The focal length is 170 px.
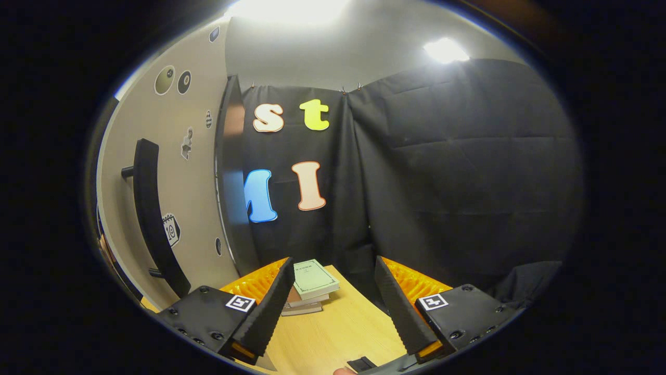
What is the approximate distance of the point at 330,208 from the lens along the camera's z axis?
0.943m

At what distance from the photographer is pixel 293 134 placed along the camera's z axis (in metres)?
0.877

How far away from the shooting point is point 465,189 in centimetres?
50.8

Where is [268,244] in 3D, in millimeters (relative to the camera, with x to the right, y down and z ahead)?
(-338, 313, 779)

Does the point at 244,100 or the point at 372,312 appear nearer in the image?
the point at 372,312

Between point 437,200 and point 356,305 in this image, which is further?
point 437,200

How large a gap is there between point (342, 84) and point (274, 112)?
2.147ft

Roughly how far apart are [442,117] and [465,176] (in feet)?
1.012

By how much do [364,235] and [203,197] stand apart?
862 mm

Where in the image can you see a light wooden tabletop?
(338,333)

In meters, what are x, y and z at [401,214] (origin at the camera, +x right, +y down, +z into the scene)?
(0.329, 0.128, 0.749)

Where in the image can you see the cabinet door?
[171,182]

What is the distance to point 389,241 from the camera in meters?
0.792

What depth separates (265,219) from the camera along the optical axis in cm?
77.5

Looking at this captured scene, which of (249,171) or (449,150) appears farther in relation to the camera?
(249,171)

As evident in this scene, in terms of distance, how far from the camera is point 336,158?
966mm

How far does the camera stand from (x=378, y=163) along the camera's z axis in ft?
2.759

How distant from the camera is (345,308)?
1.463 feet

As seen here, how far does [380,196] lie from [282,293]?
0.793 m
